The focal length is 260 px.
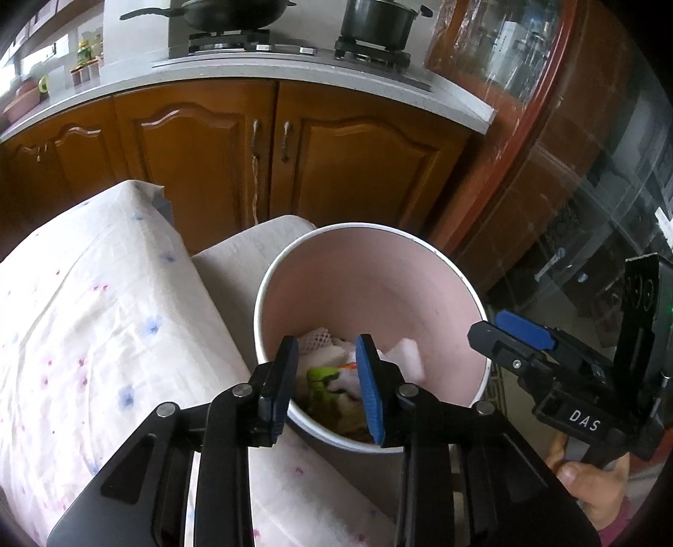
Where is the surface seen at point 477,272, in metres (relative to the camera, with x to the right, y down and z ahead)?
(0.446, -0.015, 0.665)

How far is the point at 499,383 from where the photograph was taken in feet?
2.930

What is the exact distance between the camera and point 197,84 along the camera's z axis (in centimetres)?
40.0

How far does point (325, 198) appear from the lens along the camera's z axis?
0.671 metres

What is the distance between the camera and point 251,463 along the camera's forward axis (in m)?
0.132

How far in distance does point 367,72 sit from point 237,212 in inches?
20.41

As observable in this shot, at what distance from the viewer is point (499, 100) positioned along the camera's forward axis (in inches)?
16.76

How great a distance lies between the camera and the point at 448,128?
1.546 ft

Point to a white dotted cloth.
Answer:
[84, 316]

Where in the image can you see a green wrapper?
(321, 376)

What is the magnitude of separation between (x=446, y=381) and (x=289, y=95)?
56.6 centimetres

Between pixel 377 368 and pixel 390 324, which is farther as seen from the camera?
pixel 390 324

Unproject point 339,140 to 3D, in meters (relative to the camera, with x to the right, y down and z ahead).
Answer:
(0.035, -0.309, 0.532)

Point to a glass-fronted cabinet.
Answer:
[567,168]

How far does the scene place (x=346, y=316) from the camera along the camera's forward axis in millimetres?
357

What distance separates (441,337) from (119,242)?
359mm

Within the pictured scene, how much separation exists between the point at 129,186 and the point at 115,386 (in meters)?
0.268

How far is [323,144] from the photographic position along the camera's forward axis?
0.545m

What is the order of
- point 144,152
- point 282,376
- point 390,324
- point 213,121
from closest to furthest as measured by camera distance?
point 282,376 → point 390,324 → point 213,121 → point 144,152

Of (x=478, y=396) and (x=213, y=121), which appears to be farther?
(x=213, y=121)
